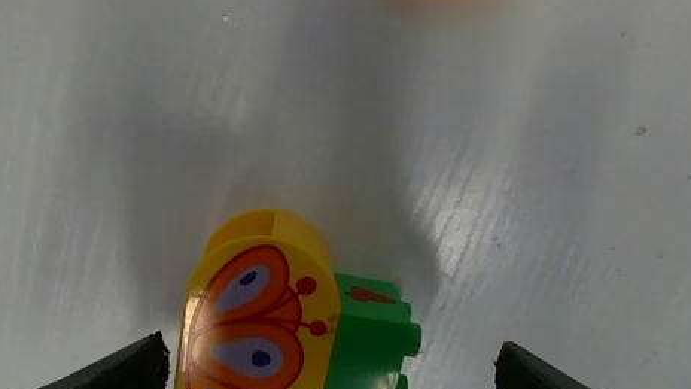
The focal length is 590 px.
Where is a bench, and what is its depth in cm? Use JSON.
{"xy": [55, 102], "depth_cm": 15.2}
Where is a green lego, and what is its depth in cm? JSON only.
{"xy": [368, 352], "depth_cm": 15.2}
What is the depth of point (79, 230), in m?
0.164
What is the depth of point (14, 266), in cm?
16.6
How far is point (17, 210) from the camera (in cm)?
16.1
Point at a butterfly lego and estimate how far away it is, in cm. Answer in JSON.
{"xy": [249, 333], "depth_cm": 14.7}
